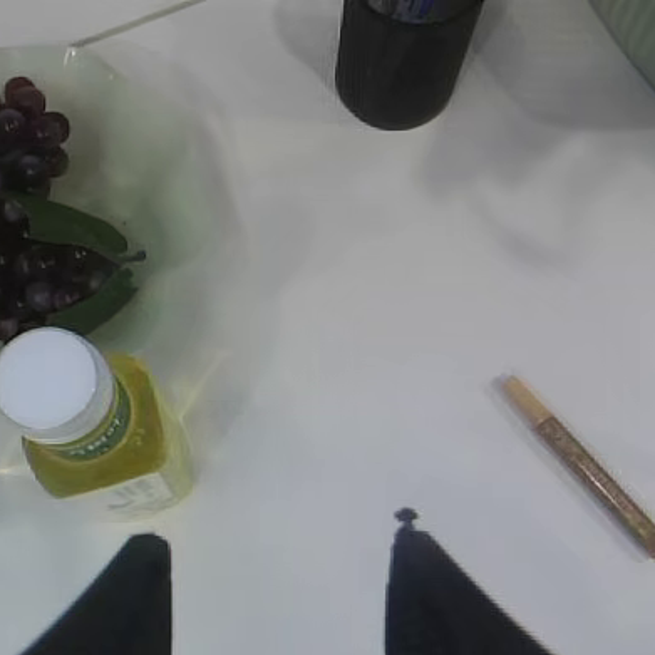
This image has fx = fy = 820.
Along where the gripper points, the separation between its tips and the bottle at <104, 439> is 19cm.
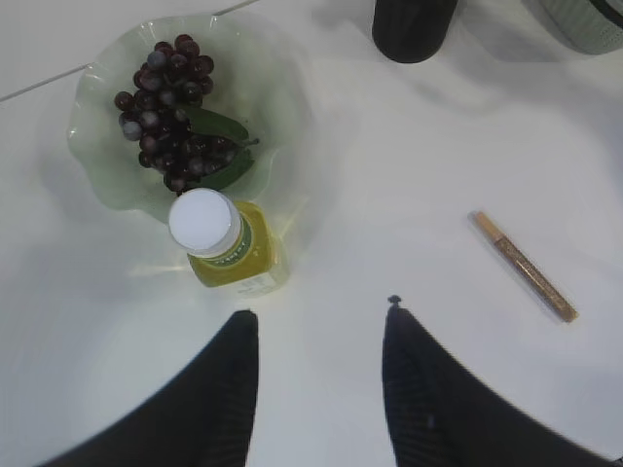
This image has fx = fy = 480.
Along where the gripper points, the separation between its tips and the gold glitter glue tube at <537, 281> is 30cm.
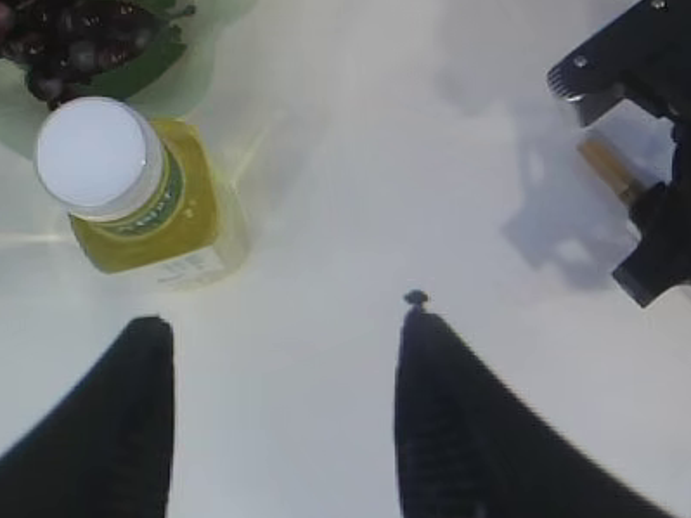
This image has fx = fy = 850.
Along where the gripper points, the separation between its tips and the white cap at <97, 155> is 16cm.
